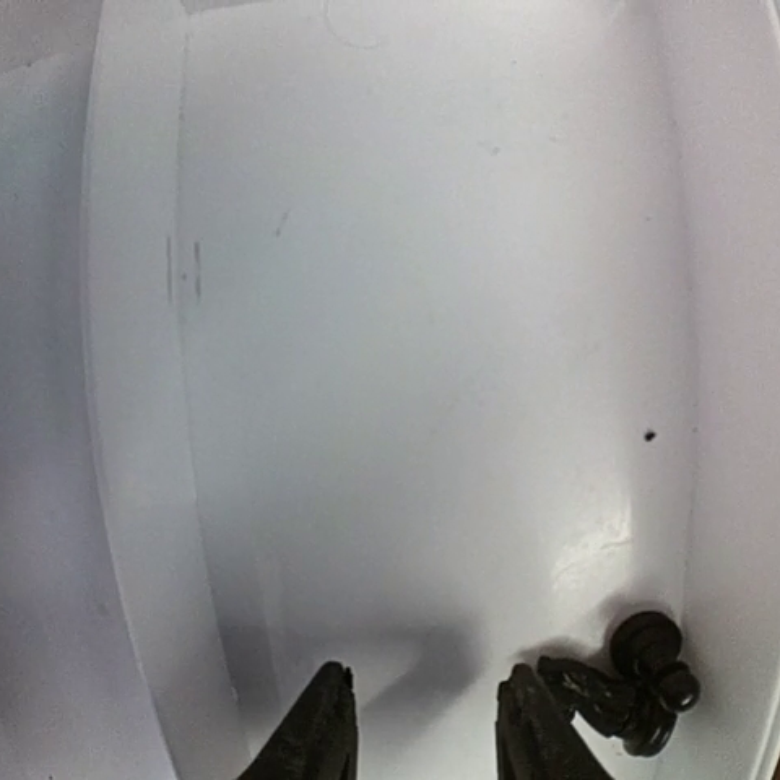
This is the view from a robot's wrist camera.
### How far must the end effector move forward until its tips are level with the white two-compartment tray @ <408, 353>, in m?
0.030

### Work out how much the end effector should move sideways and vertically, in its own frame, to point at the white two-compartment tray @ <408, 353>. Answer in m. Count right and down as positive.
-0.004, -0.055

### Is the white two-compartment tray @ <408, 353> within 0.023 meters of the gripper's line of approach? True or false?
false

